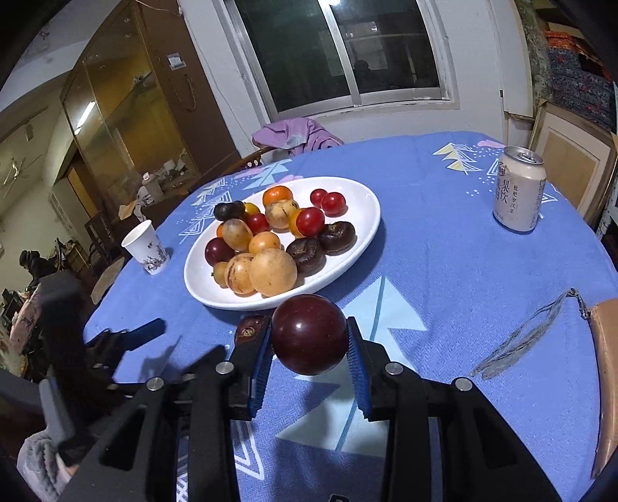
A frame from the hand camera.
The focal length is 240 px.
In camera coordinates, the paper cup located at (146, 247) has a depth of 35 cm.
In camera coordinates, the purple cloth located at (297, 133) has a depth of 100 cm.
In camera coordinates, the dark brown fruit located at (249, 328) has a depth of 20 cm.
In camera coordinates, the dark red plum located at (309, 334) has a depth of 10 cm.
